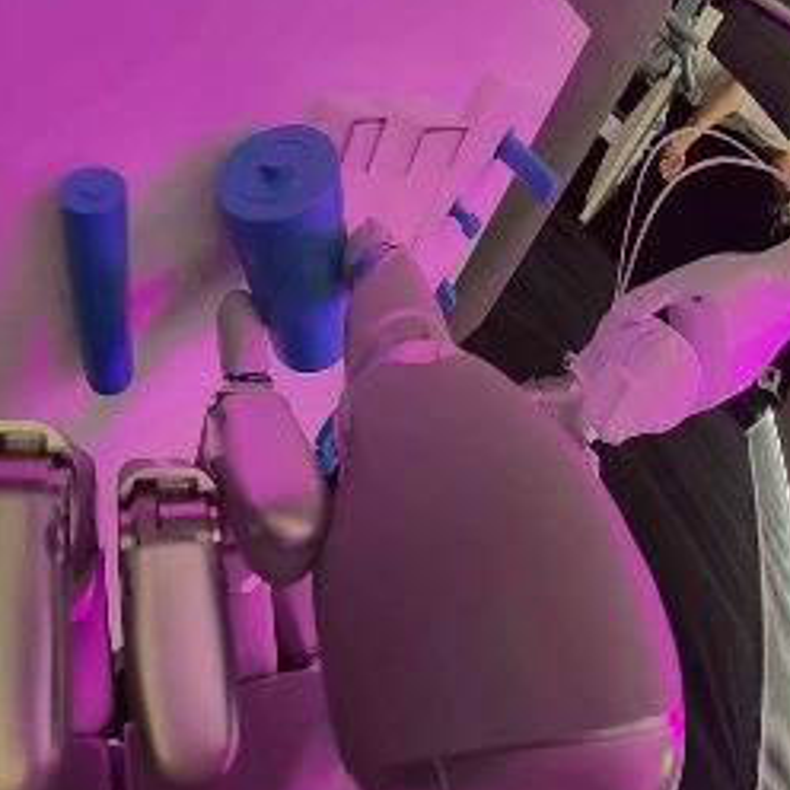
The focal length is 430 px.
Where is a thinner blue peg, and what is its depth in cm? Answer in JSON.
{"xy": [97, 275], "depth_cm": 8.3}
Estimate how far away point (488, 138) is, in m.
0.22
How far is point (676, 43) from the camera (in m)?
0.83
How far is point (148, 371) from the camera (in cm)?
13.9
